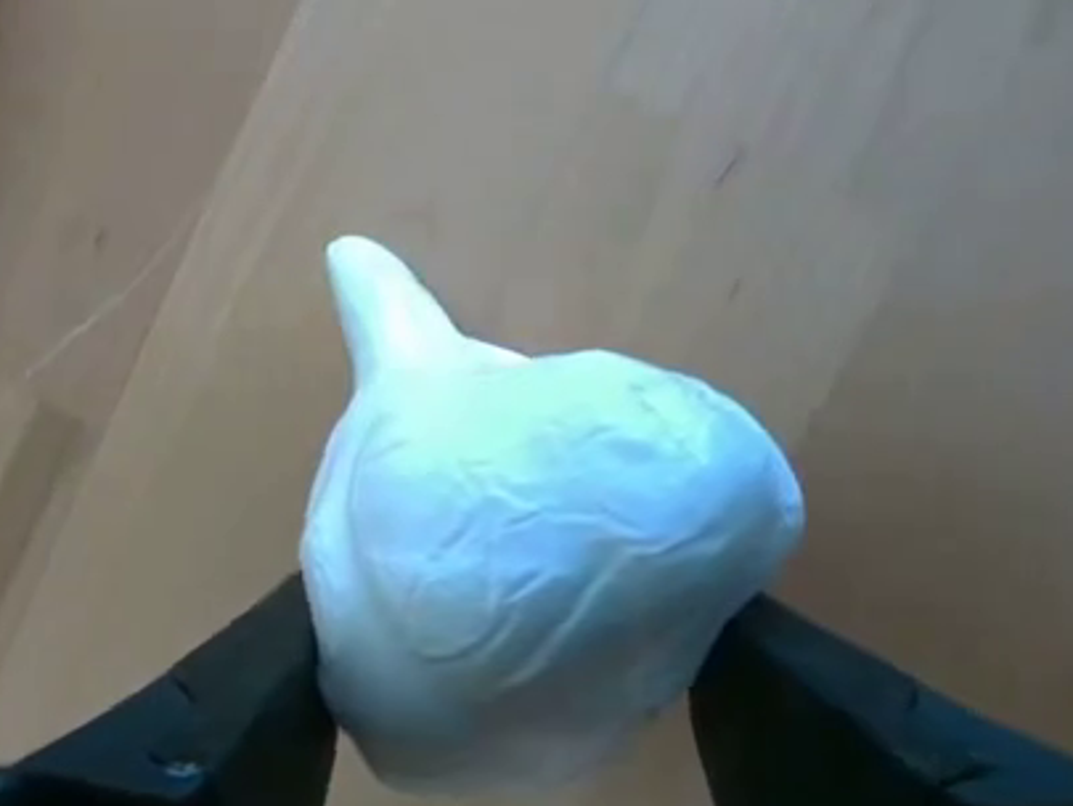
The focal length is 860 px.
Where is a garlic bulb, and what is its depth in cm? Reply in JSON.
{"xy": [552, 526], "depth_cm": 8.3}
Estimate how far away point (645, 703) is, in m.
0.09
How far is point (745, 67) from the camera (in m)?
0.12
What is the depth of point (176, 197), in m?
0.13
